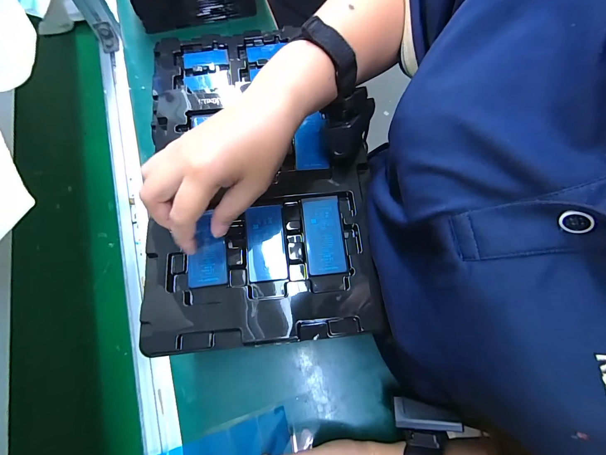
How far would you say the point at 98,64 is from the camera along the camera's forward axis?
0.58 meters

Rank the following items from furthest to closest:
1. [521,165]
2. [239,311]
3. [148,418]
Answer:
[148,418], [239,311], [521,165]

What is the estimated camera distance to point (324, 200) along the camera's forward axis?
0.29 m

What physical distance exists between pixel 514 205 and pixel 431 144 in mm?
54

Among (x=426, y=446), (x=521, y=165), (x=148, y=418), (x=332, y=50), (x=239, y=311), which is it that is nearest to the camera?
(x=521, y=165)

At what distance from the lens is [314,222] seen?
285 mm

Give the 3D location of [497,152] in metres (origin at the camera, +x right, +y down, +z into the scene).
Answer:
(0.099, -0.038, 0.150)

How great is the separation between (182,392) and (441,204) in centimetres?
37.4

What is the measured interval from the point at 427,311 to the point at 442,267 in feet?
0.11

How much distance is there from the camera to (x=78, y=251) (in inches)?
17.64

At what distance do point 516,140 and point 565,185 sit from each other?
0.099 feet

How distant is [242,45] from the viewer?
1.754 feet

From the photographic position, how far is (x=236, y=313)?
0.838 ft

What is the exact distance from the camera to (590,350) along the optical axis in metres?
0.12

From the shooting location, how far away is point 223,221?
242mm

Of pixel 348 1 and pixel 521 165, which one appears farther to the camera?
pixel 348 1

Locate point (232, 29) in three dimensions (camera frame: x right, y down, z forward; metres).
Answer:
(-0.148, -0.416, 0.616)

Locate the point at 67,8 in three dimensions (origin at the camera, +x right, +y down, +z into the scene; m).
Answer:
(-0.445, -0.412, 0.555)

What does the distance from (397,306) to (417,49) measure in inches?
8.51

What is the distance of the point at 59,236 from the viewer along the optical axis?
449 mm

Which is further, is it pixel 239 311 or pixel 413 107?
pixel 239 311

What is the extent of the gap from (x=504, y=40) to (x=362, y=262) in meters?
0.18

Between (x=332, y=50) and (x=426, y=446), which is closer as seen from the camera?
(x=332, y=50)
